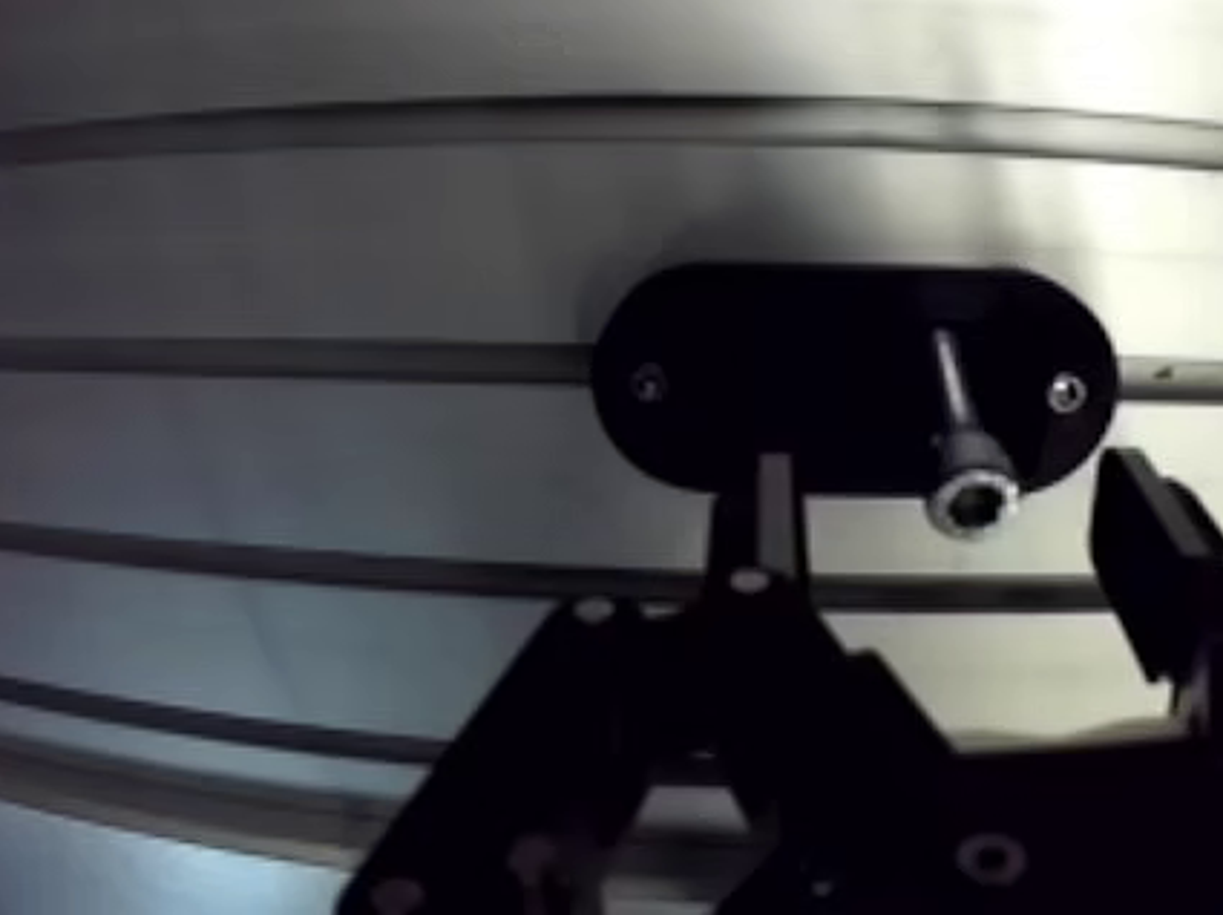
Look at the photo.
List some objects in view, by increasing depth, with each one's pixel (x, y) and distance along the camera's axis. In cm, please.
- silver metal bolt: [976, 487], 17.6 cm
- black oval plate: [700, 372], 20.9 cm

